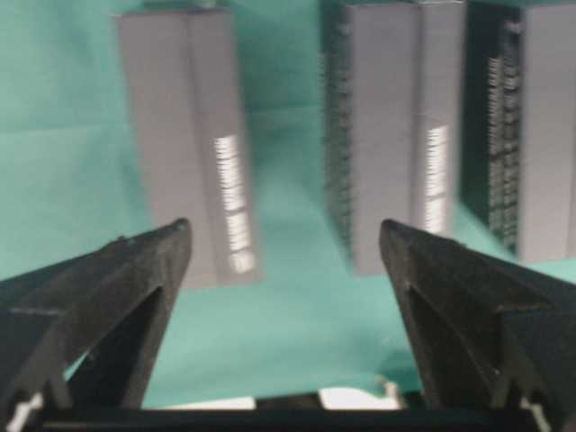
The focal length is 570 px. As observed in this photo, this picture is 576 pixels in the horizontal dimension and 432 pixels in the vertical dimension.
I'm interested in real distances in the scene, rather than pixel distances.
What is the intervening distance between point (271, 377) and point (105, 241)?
6.56 inches

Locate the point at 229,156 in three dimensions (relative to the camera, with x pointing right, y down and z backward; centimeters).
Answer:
(-2.4, -2.7, -28.1)

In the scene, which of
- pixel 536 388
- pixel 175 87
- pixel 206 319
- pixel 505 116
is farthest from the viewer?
pixel 206 319

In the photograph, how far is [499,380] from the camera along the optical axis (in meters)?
0.10

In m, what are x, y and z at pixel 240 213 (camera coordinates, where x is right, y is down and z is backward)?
(-0.020, 0.001, -0.294)

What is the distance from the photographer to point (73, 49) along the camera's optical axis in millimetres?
336

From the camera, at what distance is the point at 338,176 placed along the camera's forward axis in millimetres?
341

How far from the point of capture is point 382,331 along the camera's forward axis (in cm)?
44.6

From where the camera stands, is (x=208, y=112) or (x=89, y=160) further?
(x=89, y=160)

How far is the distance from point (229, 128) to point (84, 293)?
0.18 meters

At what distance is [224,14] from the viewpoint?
0.26m

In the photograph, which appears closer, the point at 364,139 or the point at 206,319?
the point at 364,139

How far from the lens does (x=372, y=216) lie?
307 mm

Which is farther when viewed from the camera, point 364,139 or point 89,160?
point 89,160

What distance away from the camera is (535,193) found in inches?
12.13

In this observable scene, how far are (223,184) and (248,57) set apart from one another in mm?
104

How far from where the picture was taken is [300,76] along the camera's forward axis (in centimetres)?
36.0

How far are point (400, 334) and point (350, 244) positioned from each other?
6.23 inches

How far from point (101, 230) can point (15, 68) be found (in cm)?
11.3

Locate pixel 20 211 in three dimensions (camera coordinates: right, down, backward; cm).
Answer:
(-16.7, 0.0, -37.0)

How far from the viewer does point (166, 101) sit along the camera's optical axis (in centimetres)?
26.7

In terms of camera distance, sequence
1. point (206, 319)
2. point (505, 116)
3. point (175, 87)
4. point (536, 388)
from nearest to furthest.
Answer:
point (536, 388) < point (175, 87) < point (505, 116) < point (206, 319)

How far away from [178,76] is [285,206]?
0.15m
